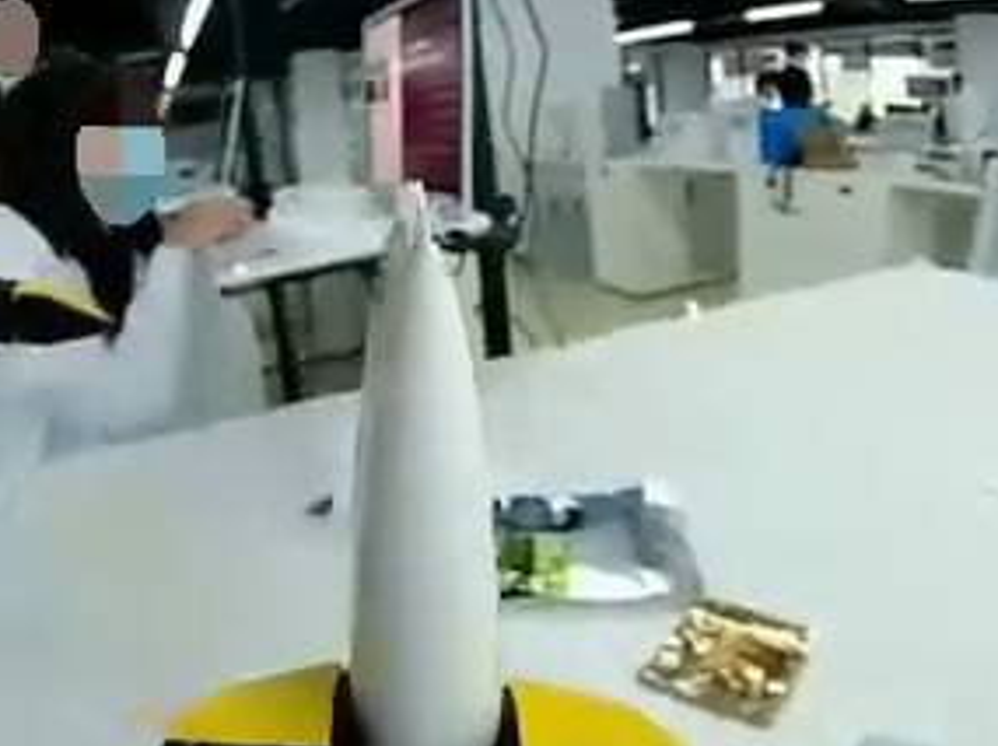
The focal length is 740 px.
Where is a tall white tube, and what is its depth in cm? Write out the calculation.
Pixel: (425, 618)
Opposite edges: (354, 627), (494, 625)
Size in pixels = sqrt((494 - 354)^2 + (627 - 625)^2) = 140 px
True size: about 1.8 cm
Depth = focal length * true size / size in pixels = 740 * 1.8 / 140 = 9.5 cm
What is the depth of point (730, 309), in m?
0.82
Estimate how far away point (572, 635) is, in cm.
31.4
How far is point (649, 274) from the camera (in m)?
4.06
